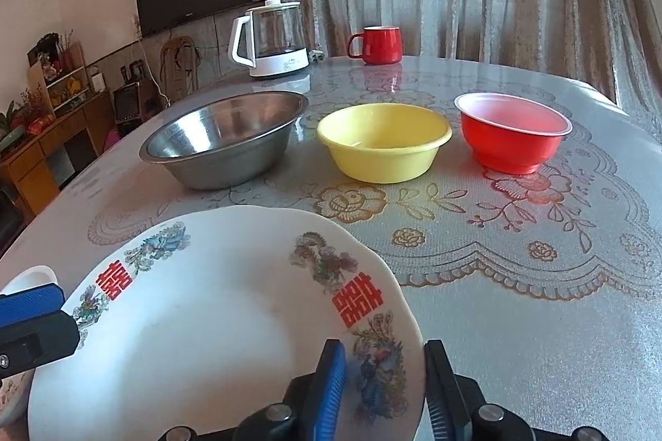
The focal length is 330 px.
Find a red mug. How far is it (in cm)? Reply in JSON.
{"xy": [381, 42], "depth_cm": 60.6}
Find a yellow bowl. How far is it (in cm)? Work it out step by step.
Location: (387, 157)
Opposite edges: (327, 146), (448, 140)
Size in pixels = sqrt((448 - 327)^2 + (146 - 140)^2) = 121 px
True size ≈ 9.4 cm
Depth = focal length * true size / size in pixels = 330 * 9.4 / 121 = 25.6 cm
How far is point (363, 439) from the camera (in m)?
0.10
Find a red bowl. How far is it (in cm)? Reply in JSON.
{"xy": [513, 135], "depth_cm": 24.6}
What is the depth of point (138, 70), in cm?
174.0
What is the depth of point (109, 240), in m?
0.23
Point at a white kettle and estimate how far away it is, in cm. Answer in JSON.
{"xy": [275, 49], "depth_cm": 57.8}
